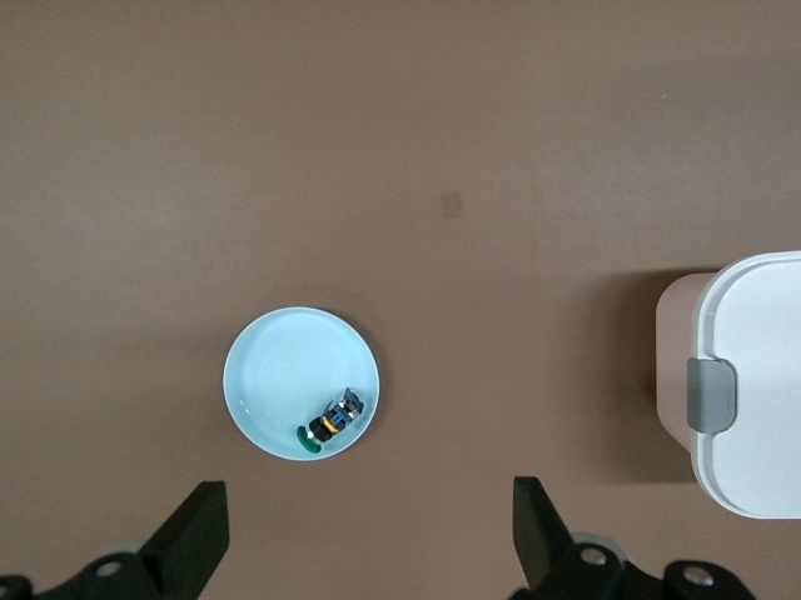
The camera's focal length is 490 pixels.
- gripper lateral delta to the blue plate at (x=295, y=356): left: 12.0 centimetres
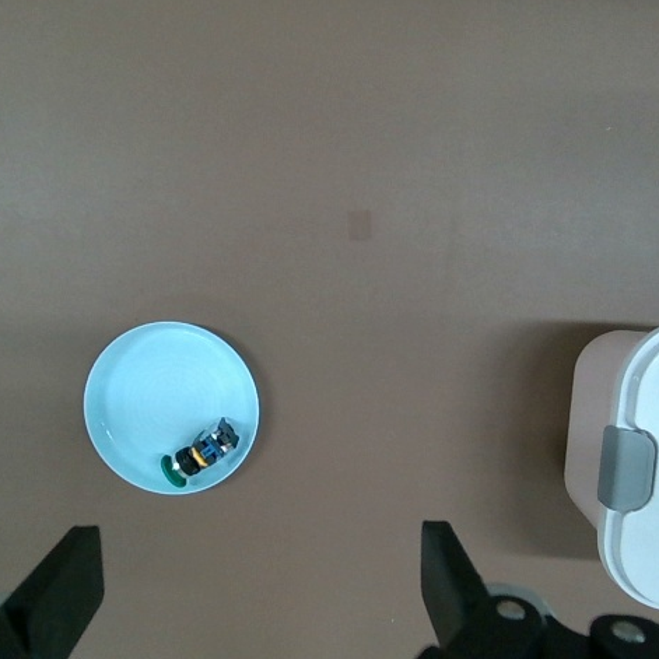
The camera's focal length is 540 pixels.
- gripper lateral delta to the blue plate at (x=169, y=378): left: 12.8 centimetres
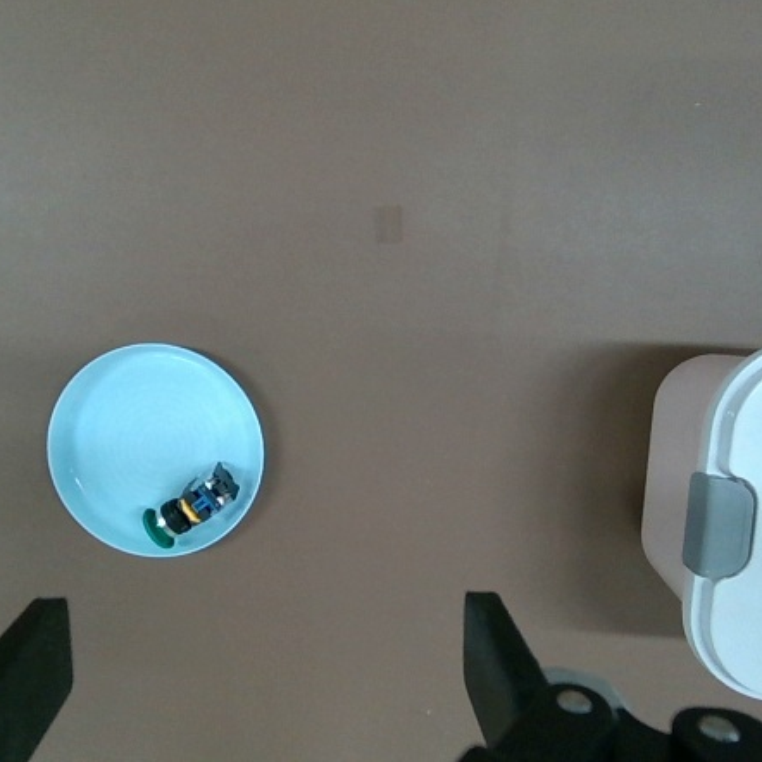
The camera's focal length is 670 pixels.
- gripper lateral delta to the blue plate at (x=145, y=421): left: 13.5 centimetres
